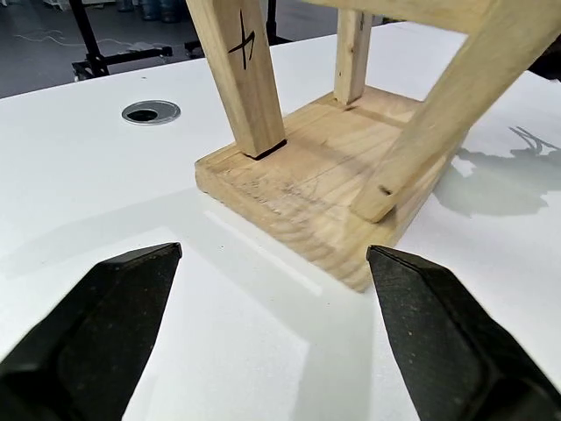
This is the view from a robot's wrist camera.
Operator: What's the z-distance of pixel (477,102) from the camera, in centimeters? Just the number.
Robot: 10.6
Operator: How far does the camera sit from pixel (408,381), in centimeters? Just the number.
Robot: 7.1
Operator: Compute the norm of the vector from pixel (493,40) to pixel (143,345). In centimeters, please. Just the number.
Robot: 15.1
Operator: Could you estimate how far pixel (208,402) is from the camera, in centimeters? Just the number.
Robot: 11.9
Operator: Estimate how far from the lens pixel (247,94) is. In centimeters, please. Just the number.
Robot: 18.3
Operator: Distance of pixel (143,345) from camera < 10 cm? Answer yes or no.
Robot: Yes
